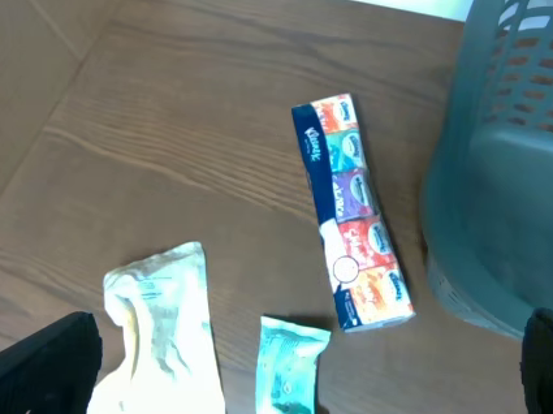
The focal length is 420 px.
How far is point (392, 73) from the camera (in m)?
0.586
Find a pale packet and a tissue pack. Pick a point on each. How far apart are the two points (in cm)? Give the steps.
Pale packet: pixel (165, 324), depth: about 46.7 cm
Tissue pack: pixel (354, 232), depth: about 44.5 cm
Gap across the image: about 23.0 cm
Depth gap = 46.7 - 44.5 = 2.2 cm
Distance = sqrt(gap across the image^2 + depth gap^2) = sqrt(23.0^2 + 2.2^2) = 23.1 cm
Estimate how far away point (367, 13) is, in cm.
63.1
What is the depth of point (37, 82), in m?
0.596
